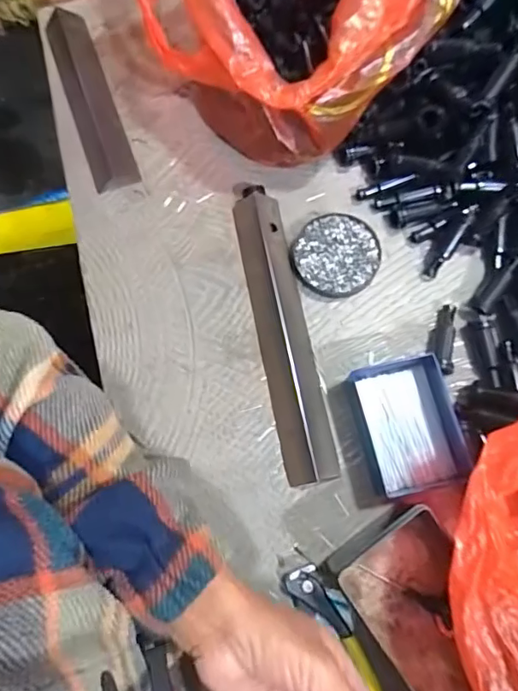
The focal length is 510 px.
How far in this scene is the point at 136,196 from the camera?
21.54 inches

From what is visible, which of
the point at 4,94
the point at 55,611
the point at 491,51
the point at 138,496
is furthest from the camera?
the point at 4,94

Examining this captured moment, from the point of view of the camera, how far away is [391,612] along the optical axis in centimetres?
44.7

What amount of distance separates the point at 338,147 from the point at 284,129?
0.079 meters

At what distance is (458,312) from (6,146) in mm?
1693

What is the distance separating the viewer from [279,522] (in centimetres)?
46.7

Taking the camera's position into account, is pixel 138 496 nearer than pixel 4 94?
Yes

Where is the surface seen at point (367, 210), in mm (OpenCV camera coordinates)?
(111, -143, 538)

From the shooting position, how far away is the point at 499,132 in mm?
506

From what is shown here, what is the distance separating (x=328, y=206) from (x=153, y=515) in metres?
0.373

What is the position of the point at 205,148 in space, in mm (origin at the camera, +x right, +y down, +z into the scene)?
(-62, -221, 557)

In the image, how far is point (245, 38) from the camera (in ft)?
1.386

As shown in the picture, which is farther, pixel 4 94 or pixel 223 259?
pixel 4 94

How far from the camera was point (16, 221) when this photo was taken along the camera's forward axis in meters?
1.493

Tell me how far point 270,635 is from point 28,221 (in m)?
1.485

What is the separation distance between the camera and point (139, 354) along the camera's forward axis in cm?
50.7

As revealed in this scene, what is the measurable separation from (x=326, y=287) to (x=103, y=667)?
0.365m

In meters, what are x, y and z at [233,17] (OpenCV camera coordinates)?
(-0.023, -0.280, 0.422)

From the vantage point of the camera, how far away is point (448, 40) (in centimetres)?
47.7

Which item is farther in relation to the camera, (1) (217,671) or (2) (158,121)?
(2) (158,121)

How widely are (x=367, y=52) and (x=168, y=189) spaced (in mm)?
237

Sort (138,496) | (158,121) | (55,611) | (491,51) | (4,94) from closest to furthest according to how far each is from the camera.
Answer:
(55,611) < (138,496) < (491,51) < (158,121) < (4,94)

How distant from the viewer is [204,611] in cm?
29.4
